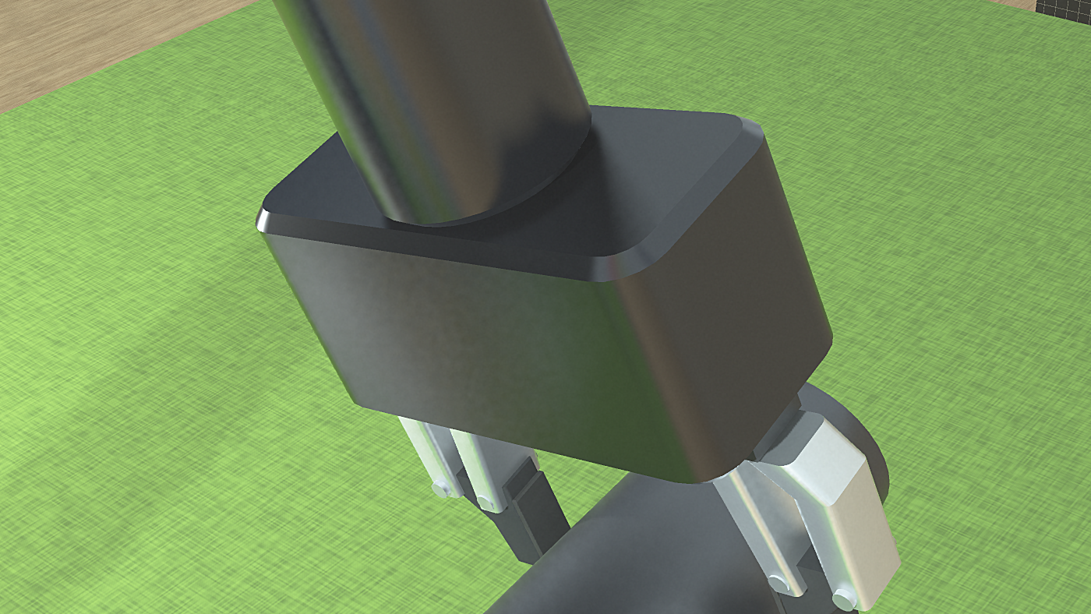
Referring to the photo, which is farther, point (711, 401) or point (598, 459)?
point (598, 459)

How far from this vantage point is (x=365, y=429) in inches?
41.04

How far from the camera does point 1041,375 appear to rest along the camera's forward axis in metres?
1.063

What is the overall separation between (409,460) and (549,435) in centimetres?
69.4

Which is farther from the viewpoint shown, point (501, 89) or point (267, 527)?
point (267, 527)

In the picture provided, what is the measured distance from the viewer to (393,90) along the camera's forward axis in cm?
29.4

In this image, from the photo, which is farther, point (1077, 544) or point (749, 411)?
point (1077, 544)

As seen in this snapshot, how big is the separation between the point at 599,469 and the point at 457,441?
0.620m

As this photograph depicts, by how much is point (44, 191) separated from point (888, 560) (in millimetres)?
1078

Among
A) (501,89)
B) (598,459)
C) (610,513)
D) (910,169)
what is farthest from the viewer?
(910,169)

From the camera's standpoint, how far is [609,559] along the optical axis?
1.193ft

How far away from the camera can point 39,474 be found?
101.8 centimetres

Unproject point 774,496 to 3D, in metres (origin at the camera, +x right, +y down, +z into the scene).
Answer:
(0.044, 0.037, 0.337)

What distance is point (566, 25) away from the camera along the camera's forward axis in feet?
5.030

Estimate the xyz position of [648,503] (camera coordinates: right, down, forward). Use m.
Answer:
(0.022, 0.042, 0.376)

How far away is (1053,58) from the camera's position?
4.724 ft

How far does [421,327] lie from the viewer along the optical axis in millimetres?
331

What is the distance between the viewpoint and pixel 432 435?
39.8 cm

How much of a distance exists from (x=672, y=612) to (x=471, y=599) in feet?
1.869

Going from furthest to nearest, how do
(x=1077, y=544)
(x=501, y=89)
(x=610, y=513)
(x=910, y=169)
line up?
(x=910, y=169), (x=1077, y=544), (x=610, y=513), (x=501, y=89)

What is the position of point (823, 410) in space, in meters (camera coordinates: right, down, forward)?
(0.063, 0.023, 0.395)

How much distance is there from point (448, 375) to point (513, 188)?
0.158ft

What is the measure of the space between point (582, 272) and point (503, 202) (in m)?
0.025
